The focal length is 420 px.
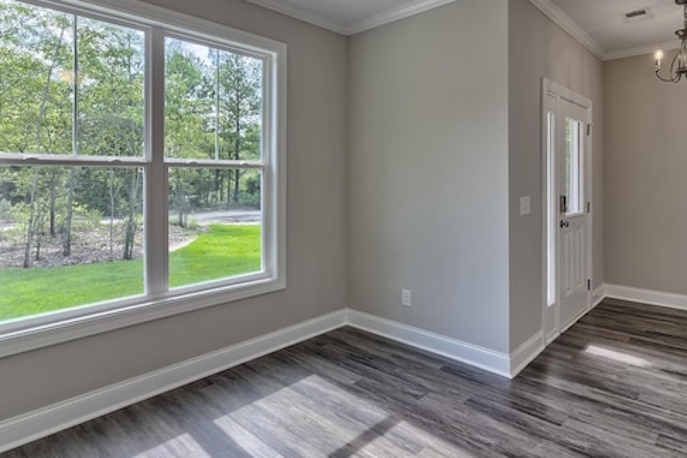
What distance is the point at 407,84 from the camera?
3.39 m

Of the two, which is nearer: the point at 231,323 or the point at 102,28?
the point at 102,28

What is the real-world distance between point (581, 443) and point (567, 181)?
2375mm

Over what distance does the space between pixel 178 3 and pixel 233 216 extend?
1483 millimetres

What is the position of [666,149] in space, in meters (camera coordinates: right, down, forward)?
(3.37, -0.84, 4.34)

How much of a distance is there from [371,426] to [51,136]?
2362 mm

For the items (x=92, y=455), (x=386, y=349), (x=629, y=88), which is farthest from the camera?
(x=629, y=88)

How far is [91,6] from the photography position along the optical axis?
7.66 feet

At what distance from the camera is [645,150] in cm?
446

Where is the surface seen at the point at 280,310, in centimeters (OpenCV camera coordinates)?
(-51, 65, 348)

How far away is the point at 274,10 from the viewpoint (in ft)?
10.5

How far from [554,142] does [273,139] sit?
231 centimetres

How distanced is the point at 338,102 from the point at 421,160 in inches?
39.7

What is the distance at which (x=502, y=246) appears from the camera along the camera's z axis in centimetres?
294

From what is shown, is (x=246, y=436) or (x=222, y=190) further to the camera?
(x=222, y=190)

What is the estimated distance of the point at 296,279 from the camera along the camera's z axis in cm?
358

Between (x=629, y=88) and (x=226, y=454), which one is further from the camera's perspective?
(x=629, y=88)

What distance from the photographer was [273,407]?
2.58m

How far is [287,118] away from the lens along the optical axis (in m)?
3.39

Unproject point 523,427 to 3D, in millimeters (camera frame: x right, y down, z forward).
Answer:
(982, 1074, 2356)

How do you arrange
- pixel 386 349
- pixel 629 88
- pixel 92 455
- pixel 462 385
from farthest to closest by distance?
pixel 629 88, pixel 386 349, pixel 462 385, pixel 92 455

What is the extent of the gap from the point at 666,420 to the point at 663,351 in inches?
46.5

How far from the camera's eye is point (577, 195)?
4.04 m
